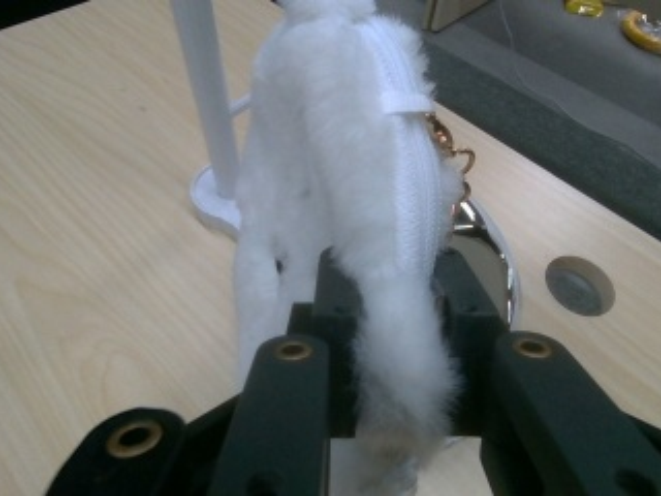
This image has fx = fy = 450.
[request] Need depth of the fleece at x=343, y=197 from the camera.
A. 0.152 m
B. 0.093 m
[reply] B.
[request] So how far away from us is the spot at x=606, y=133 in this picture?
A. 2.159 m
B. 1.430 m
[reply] B.
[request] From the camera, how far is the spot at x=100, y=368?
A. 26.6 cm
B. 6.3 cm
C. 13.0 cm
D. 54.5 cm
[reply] A.
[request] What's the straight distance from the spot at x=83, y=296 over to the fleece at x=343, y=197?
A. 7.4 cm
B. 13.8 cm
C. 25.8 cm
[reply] C.
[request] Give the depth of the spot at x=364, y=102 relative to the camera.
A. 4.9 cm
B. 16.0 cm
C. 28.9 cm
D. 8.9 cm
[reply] D.
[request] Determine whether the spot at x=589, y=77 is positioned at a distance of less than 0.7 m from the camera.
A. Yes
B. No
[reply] B.
